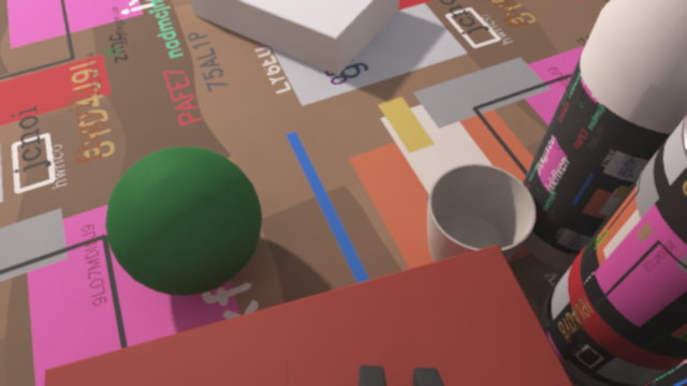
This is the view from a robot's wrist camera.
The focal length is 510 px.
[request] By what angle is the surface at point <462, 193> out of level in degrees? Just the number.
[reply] 83
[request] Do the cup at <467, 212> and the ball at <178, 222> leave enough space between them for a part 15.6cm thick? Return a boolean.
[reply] false
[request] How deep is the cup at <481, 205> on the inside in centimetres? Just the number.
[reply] 3.7
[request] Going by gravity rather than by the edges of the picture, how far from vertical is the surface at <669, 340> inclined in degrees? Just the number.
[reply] 0
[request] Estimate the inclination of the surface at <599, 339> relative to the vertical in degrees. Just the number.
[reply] 0
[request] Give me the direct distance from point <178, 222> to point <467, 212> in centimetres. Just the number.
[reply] 14.6
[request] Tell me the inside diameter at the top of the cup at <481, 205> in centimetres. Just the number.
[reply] 4.5
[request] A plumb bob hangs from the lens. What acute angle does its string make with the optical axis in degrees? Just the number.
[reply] 35
